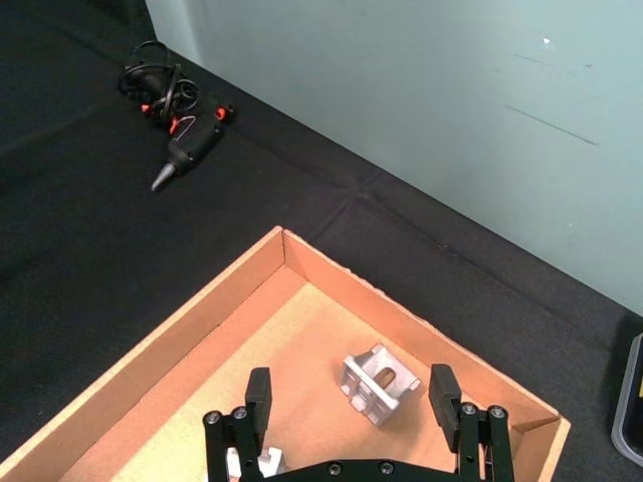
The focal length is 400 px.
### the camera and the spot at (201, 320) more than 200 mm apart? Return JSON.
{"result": true}

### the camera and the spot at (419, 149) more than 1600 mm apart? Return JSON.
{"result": false}

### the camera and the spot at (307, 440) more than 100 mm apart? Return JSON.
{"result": true}

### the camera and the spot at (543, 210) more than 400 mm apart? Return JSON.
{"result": true}

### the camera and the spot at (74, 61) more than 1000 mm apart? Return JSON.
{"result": false}

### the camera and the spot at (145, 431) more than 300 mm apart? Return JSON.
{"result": false}

